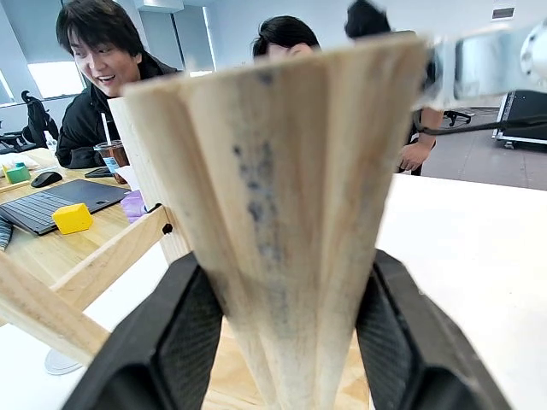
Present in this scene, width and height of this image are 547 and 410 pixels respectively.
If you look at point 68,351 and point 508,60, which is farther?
point 508,60

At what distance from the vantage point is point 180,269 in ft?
0.23

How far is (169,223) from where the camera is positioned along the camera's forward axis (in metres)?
0.23

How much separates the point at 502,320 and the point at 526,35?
0.825 ft

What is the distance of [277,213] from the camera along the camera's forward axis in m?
0.06

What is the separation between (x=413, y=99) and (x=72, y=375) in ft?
1.09

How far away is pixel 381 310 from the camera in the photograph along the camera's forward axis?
6.2cm

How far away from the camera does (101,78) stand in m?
0.78

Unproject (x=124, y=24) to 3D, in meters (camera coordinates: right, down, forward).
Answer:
(-0.466, -0.594, 0.763)

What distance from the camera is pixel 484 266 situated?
0.32 m

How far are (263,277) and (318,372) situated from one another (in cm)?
5.1

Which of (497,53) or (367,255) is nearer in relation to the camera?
(367,255)

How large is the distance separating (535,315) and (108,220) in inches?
25.19

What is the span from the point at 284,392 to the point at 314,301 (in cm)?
5.8

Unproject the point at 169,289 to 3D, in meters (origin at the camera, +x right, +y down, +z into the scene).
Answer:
(-0.028, 0.016, 0.065)

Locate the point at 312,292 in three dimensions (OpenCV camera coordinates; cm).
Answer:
(0.8, 1.8, 6.8)

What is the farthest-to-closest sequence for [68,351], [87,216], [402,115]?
1. [87,216]
2. [68,351]
3. [402,115]

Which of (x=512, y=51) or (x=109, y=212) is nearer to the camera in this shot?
(x=512, y=51)

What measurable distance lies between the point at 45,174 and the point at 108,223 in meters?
0.47

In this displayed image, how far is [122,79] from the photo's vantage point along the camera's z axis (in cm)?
81.0

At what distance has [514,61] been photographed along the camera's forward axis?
202 millimetres

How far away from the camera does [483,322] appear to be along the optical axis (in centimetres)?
25.7

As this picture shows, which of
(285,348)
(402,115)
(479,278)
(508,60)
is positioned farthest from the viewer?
(479,278)
